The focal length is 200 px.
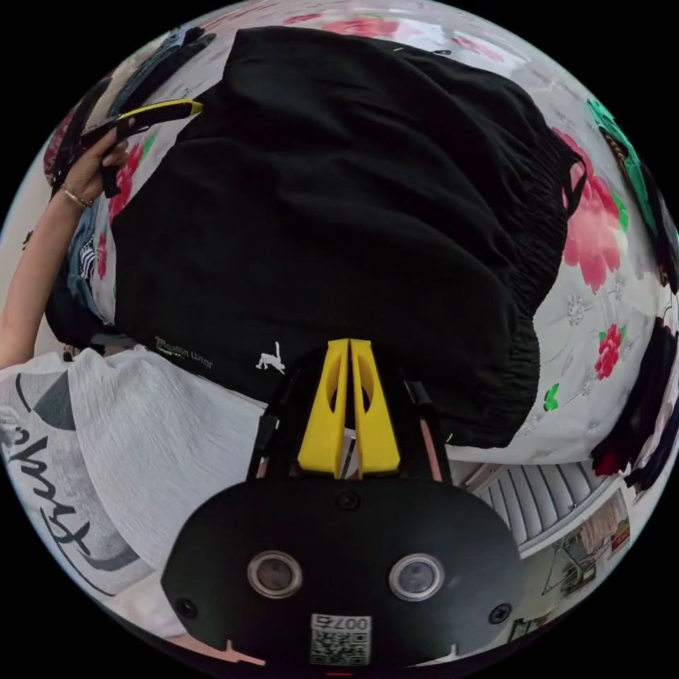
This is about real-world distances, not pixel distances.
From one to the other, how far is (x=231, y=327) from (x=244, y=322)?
17 millimetres

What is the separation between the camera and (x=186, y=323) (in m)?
0.19

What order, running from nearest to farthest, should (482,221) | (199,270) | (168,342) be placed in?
(482,221) < (199,270) < (168,342)

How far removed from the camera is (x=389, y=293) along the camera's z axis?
0.12 m

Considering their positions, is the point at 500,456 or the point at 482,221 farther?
the point at 500,456

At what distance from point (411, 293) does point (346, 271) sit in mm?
45

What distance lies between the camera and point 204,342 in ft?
0.62

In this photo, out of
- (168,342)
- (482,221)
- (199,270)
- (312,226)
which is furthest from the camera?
(168,342)

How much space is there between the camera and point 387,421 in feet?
0.23

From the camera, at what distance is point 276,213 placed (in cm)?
12.5

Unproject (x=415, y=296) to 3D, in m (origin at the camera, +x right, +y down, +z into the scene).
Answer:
(0.048, -0.031, 0.115)

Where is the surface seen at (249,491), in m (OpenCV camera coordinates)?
(-0.026, 0.042, 0.044)

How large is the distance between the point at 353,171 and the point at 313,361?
4.83 inches

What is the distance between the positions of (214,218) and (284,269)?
9.6cm

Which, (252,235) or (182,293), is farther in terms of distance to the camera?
(182,293)

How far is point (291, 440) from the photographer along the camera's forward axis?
0.07 metres

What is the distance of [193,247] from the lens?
15.6 cm

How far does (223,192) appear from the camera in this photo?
0.415 ft

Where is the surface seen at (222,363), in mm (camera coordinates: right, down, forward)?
(-127, 18, 193)

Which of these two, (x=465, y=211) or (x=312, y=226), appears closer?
(x=465, y=211)

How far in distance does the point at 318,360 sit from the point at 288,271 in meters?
0.08

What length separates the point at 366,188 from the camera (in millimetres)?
102

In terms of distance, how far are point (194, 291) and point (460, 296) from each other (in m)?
0.24
